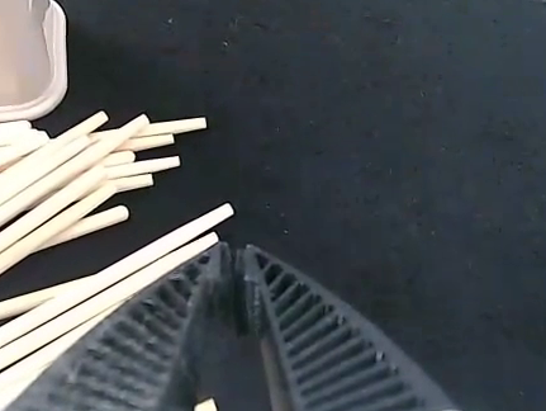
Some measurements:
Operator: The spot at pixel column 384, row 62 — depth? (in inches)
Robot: Close to 9.8 in.
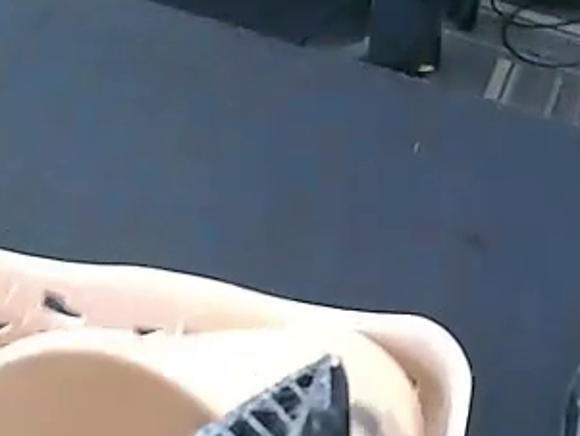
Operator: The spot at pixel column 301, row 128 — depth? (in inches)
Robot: Close to 16.1 in.
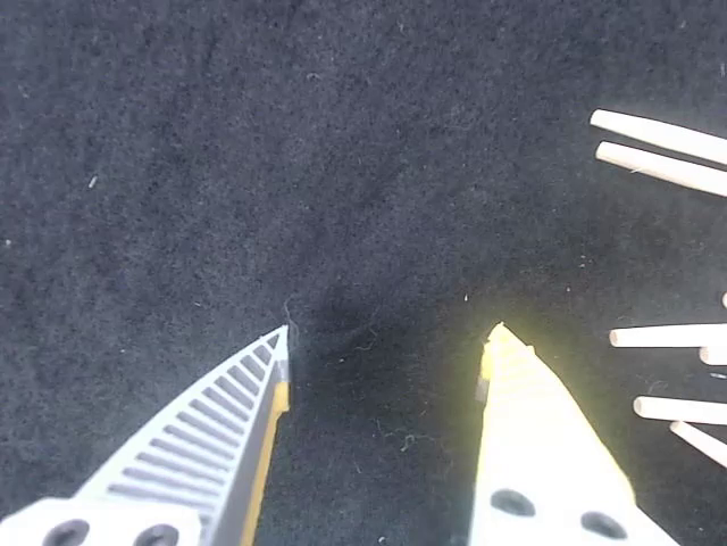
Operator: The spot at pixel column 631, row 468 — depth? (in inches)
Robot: Close to 5.5 in.
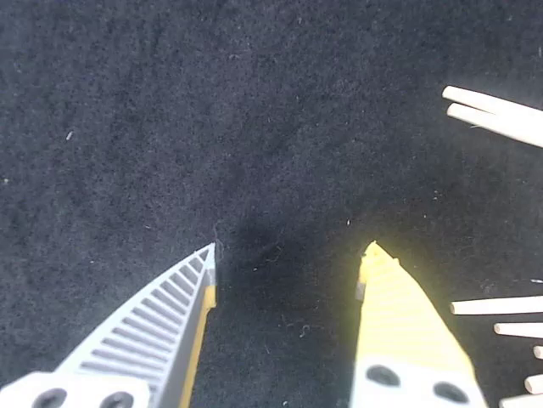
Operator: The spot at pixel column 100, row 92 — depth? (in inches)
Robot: Close to 5.0 in.
